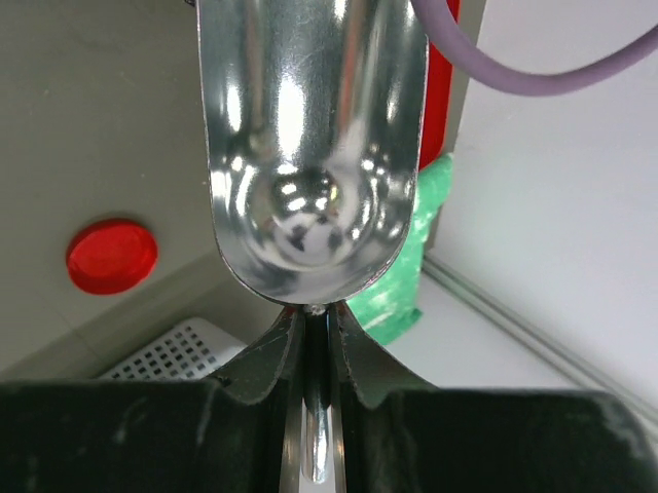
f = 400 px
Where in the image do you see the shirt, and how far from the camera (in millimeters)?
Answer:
I don't see any shirt in this image.
What's the z-distance of the spot at (326, 384) from the camera, in millimeters?
Answer:
The spot at (326, 384) lies at roughly 112 mm from the camera.
